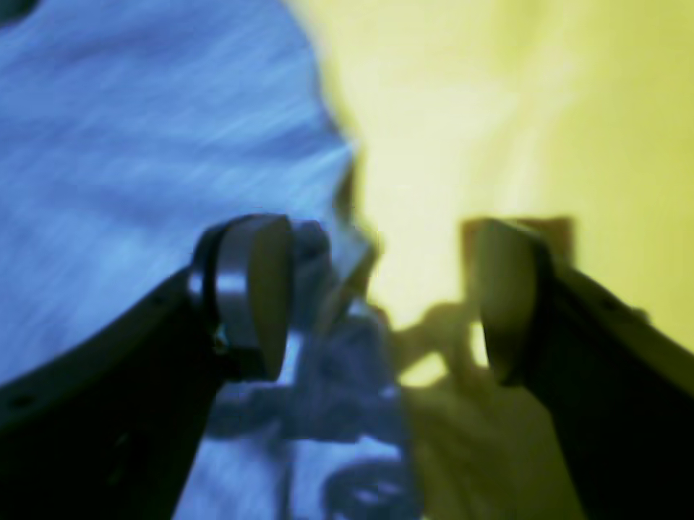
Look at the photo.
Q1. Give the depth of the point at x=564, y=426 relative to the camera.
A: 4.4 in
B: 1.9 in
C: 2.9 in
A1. C: 2.9 in

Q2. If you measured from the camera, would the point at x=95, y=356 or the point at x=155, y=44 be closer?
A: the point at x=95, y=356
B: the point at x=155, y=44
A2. A: the point at x=95, y=356

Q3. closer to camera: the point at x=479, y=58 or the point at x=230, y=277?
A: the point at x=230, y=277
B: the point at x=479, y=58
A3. A: the point at x=230, y=277

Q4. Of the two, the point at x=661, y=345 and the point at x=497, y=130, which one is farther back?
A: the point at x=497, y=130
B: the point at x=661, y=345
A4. A: the point at x=497, y=130

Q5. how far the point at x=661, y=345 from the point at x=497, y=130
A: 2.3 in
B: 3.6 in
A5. B: 3.6 in

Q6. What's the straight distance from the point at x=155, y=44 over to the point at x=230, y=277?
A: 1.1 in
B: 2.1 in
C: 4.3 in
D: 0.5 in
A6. C: 4.3 in

